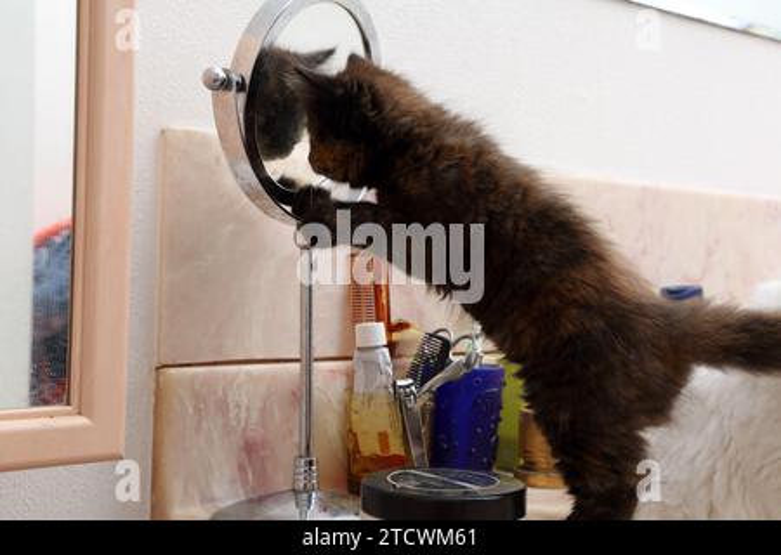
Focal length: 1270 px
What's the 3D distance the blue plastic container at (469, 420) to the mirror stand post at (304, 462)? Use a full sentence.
Measured in 3D, the distance from the blue plastic container at (469, 420) to the mirror stand post at (304, 462) is 16.3cm.
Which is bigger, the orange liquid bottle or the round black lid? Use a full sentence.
Between the round black lid and the orange liquid bottle, the physically larger object is the orange liquid bottle.
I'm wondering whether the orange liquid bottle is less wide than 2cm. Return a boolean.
False
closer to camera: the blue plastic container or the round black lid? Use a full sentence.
In the depth comparison of the blue plastic container and the round black lid, the closer one is the round black lid.
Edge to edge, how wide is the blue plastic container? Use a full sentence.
The true width of the blue plastic container is 5.5cm.
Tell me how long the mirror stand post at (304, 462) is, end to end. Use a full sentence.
In real life, the mirror stand post at (304, 462) is about 21.1cm long.
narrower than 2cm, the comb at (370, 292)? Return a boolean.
False
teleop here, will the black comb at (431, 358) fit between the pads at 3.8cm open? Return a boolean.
True
